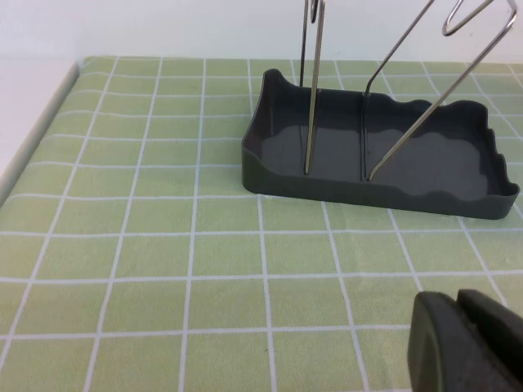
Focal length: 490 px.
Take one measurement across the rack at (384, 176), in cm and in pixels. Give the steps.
True span ~ 21.8 cm
Edge pixels: (257, 109), (485, 109)
Apparent span = 485 - 257 = 228 px
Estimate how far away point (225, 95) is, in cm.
52.3
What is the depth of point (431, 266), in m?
0.34
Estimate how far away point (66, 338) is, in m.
0.29
